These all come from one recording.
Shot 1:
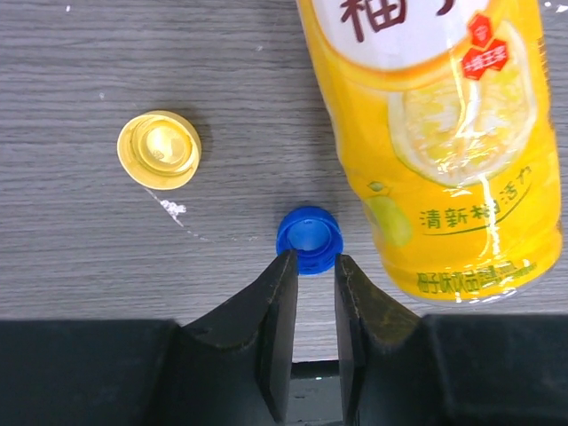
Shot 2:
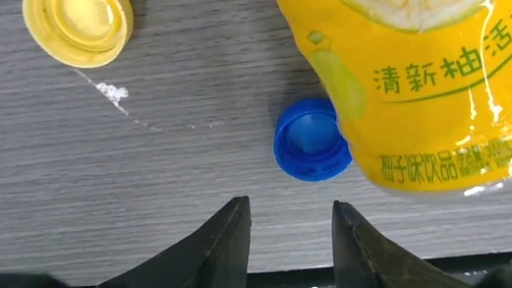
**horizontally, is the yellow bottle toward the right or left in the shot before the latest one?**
right

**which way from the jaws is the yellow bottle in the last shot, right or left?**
right

